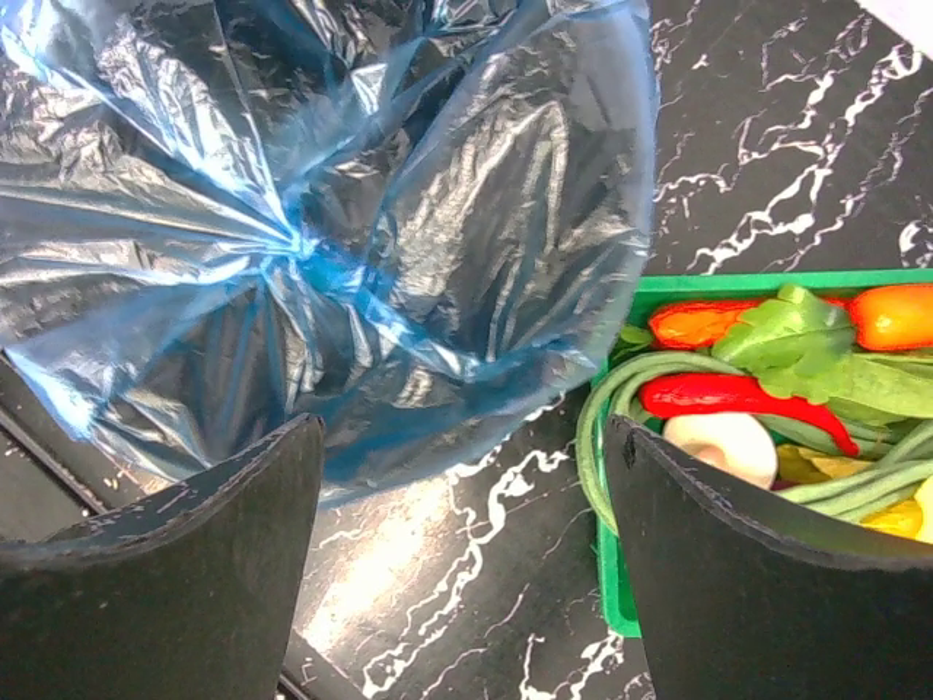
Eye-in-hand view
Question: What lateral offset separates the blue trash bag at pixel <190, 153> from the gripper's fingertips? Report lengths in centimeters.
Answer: Estimate: 9.5 centimeters left.

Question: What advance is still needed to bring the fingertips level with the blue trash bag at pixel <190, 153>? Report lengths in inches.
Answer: Roughly 3.9 inches.

